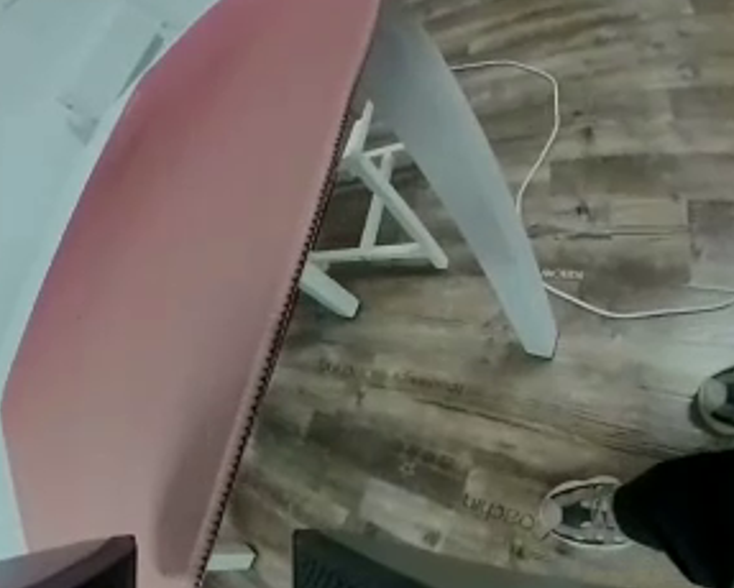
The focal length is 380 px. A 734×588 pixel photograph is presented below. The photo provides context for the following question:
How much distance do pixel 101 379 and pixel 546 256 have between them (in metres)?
0.925

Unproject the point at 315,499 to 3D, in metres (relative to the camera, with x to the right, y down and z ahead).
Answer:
(-0.103, 0.525, 0.912)

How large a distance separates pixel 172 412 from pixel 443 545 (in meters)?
0.818

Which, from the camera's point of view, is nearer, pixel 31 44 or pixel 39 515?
pixel 39 515

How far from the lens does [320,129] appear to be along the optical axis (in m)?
0.119

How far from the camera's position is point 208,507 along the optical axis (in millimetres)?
80

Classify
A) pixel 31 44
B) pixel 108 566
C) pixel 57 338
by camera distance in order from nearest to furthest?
pixel 108 566 < pixel 57 338 < pixel 31 44

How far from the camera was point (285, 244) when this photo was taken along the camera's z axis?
10.4 centimetres

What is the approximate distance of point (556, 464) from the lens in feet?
2.310

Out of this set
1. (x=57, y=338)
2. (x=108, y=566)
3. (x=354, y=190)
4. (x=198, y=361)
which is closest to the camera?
(x=108, y=566)

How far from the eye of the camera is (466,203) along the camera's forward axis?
1.375ft

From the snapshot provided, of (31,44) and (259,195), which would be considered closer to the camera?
(259,195)

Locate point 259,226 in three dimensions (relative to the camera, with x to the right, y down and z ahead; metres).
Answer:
(-0.030, -0.020, 0.111)

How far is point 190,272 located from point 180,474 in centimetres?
6.5

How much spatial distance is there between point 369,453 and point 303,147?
0.887m

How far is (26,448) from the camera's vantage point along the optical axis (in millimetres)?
139

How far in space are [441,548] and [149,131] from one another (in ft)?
2.813

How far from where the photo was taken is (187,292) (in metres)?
0.112

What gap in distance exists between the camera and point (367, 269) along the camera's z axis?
3.782 ft

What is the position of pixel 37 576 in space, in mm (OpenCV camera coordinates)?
(-55, 52, 40)

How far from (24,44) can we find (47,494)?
978 mm

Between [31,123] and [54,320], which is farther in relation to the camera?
[31,123]

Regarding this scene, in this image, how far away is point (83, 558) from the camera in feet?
0.168
